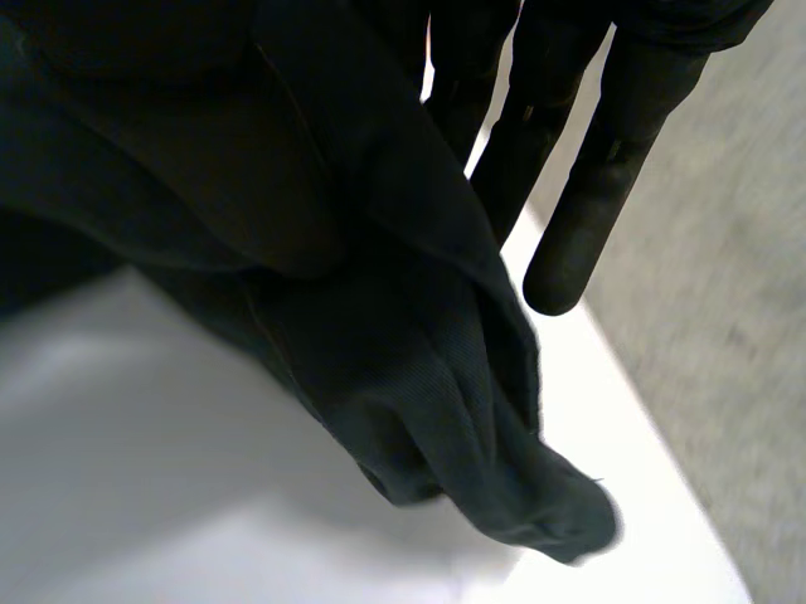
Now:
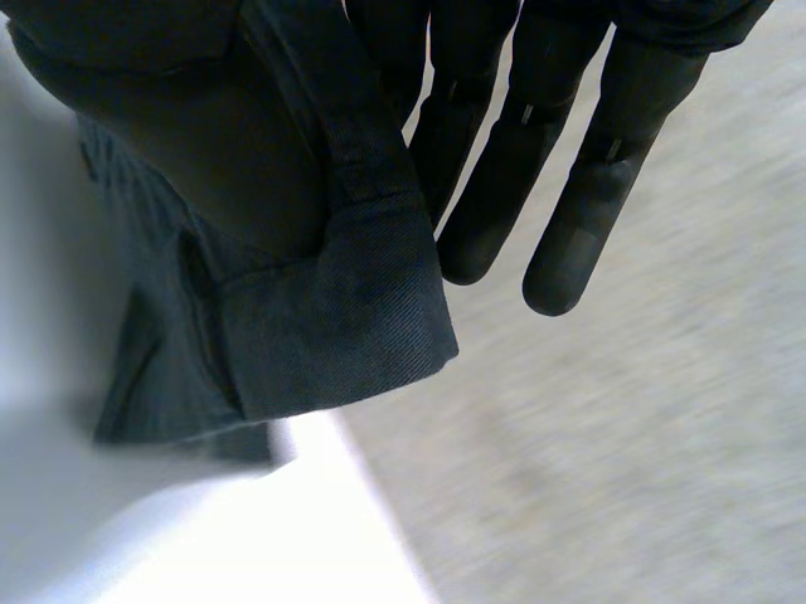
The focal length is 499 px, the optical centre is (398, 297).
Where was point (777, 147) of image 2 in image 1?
out of view
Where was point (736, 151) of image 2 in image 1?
out of view
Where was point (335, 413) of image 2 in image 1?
hidden
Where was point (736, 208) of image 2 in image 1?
out of view
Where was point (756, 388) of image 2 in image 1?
out of view
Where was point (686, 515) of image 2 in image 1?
out of view
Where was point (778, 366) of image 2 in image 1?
out of view
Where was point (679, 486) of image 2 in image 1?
out of view
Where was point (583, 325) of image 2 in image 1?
out of view
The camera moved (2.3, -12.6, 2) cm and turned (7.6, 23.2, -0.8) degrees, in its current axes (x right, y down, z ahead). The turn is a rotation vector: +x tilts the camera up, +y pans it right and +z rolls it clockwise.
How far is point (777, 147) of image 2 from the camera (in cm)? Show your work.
Same point in image 1: out of view, so can't triangulate
Depth by eye ≈ 46.8 cm
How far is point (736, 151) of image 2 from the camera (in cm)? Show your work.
Same point in image 1: out of view, so can't triangulate
Depth by eye ≈ 47.6 cm
